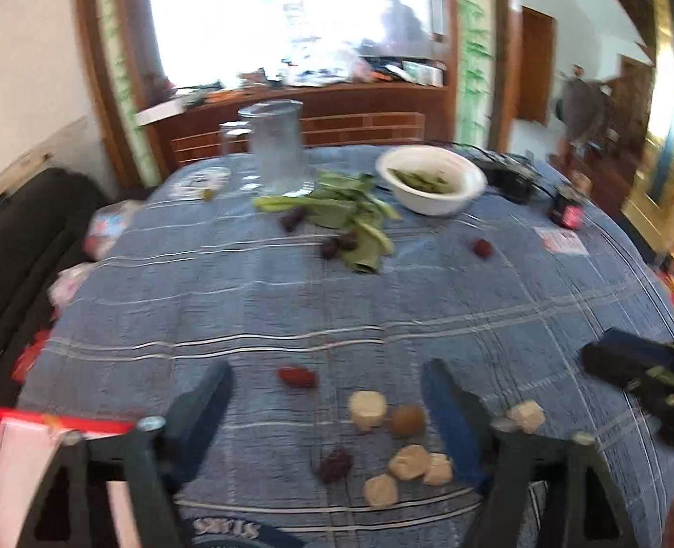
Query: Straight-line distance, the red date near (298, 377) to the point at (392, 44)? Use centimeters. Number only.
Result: 120.6
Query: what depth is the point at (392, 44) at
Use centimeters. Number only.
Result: 89.5
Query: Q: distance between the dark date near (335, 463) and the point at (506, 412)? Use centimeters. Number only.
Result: 14.1
